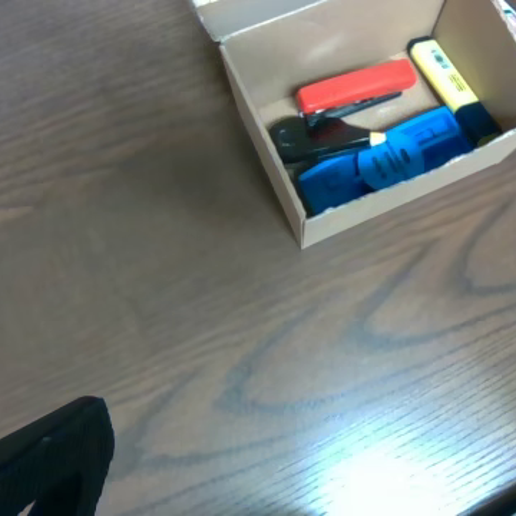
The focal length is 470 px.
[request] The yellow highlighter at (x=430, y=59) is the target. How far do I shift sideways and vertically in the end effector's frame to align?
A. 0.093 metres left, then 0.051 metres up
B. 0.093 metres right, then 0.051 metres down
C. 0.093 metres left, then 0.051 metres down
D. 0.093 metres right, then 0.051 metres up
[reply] D. 0.093 metres right, then 0.051 metres up
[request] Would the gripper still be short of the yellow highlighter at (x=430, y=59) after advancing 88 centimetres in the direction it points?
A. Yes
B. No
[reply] B. No
